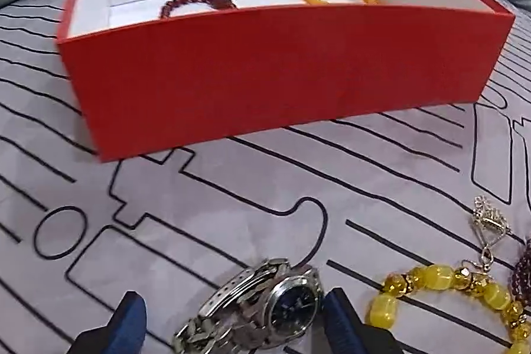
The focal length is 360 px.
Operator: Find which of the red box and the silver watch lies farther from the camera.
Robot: the red box
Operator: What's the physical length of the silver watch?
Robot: 0.054 meters
